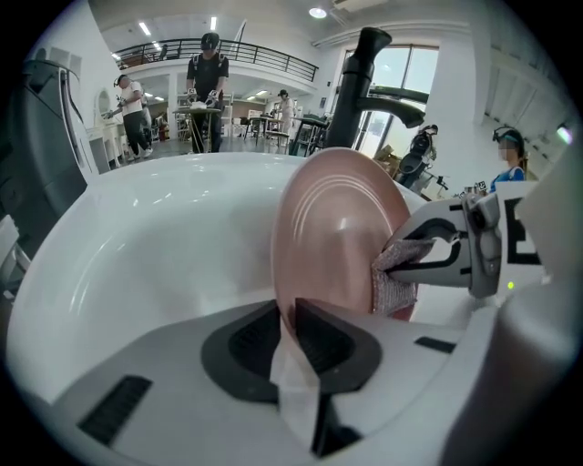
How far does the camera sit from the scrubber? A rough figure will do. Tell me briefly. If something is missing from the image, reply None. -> The range from the camera to the scrubber is 143 mm.
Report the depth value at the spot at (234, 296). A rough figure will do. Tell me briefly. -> The camera is separated from the spot at (234, 296) by 120 mm.
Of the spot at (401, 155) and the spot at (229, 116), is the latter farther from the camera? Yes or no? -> Yes.
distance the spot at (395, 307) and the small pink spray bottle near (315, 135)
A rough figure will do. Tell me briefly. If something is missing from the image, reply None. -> None
